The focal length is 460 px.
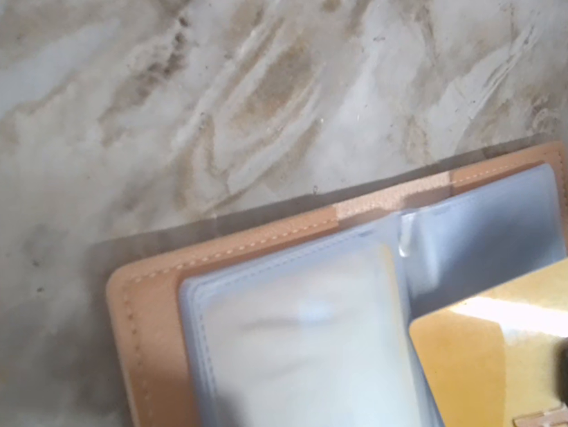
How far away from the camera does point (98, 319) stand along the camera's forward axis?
0.093 meters

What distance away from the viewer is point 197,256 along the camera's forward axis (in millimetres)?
103

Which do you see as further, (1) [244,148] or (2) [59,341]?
(1) [244,148]

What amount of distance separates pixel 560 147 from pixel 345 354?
11.3 cm

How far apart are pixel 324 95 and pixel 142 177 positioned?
52mm

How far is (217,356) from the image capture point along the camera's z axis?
0.345 ft

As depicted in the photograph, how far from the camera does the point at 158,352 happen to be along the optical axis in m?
0.098

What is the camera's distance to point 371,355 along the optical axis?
5.03 inches

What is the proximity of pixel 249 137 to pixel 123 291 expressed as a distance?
0.143 ft

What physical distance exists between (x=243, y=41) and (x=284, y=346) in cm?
6.9

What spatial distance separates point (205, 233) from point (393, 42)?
3.00 inches

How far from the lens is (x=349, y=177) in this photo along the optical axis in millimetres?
127

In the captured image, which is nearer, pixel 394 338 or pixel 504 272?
pixel 394 338

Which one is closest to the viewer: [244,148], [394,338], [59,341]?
[59,341]

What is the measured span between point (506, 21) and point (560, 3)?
1.34 inches

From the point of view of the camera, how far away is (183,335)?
10.1cm

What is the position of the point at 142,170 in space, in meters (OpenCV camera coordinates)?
(-0.031, -0.008, 0.098)

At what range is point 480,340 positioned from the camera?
0.432 feet

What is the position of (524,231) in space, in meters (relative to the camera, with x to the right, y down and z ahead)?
(0.079, 0.006, 0.160)

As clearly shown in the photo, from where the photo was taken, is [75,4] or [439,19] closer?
[75,4]

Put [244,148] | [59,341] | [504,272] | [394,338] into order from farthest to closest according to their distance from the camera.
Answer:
[504,272] → [394,338] → [244,148] → [59,341]

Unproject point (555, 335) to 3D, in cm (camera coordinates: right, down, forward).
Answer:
(7.2, 3.0, 13.1)

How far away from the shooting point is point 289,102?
117mm
